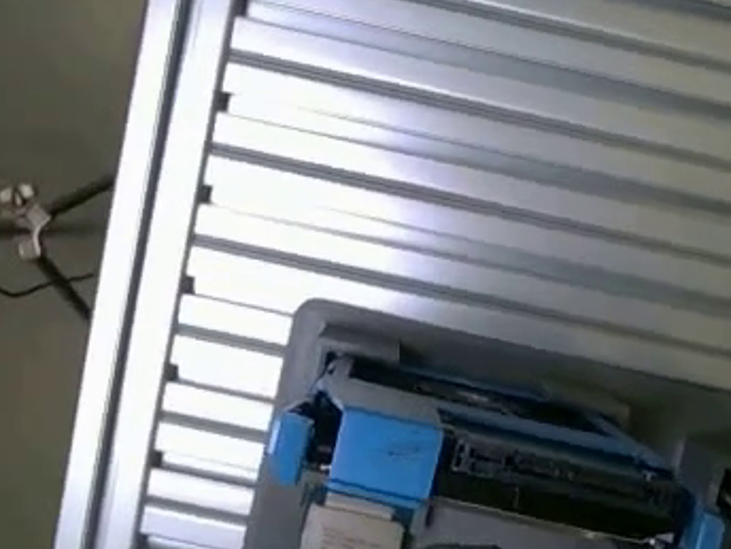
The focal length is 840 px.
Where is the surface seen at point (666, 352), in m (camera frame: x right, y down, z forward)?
(0.133, 0.034, 0.363)

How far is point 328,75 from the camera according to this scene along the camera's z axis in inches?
14.40

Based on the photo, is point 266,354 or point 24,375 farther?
point 24,375

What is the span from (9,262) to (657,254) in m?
1.11

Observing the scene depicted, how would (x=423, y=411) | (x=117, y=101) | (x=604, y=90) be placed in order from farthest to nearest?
(x=117, y=101) > (x=604, y=90) > (x=423, y=411)

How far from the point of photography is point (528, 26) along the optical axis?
360 mm

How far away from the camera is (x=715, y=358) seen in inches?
14.26

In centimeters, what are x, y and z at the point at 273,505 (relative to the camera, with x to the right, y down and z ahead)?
(-4.1, 10.2, 36.4)

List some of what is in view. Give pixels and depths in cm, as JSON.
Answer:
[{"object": "disk", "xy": [517, 456], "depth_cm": 21.3}]

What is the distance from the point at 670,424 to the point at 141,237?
248 mm

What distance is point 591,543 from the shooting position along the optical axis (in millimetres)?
337

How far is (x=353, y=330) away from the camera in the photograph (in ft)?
1.17

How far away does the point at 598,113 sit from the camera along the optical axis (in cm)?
36.0

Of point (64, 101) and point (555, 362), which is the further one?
point (64, 101)

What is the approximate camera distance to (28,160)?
1.25m

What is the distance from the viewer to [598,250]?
362mm

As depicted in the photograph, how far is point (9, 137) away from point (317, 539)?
1082mm

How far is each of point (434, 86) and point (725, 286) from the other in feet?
0.51
